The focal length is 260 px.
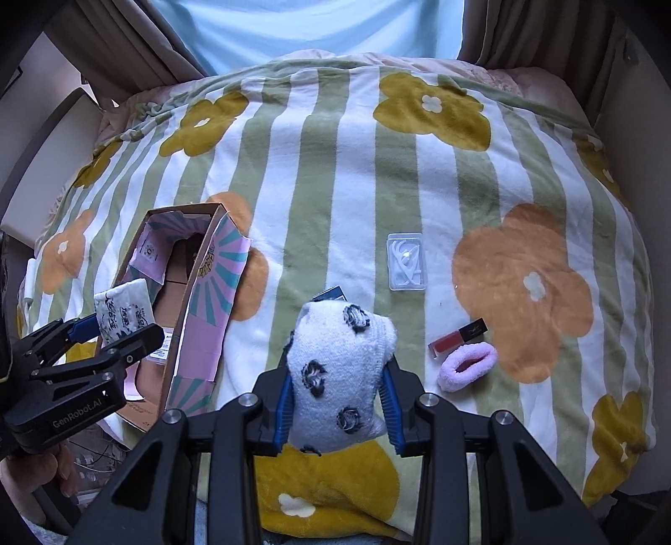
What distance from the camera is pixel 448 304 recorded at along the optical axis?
33.0 cm

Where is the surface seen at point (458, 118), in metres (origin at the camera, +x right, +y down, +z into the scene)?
(0.243, -0.329, 0.385)

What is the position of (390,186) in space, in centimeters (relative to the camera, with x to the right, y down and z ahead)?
(8.8, -15.8, 38.5)

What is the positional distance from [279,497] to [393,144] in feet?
1.797

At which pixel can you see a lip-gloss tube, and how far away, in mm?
[457, 338], 298 mm

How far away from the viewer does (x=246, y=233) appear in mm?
403

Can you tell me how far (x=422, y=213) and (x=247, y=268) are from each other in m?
0.283

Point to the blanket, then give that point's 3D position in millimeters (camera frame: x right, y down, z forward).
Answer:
[336,168], at (1, -200, 409)

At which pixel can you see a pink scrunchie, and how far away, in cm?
(468, 365), 26.6 cm

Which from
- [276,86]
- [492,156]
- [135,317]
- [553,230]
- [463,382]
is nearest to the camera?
[135,317]

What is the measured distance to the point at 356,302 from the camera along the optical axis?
0.348 meters

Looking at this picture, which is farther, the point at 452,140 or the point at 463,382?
the point at 452,140

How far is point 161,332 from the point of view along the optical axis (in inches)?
5.74

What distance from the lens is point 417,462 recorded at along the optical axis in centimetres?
22.2

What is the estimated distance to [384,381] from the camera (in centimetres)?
9.2

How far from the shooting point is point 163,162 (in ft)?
1.539

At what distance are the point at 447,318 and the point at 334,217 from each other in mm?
226

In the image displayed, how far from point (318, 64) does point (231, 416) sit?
2.386ft

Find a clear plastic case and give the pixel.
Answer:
(407,262)

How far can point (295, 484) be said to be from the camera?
230 mm
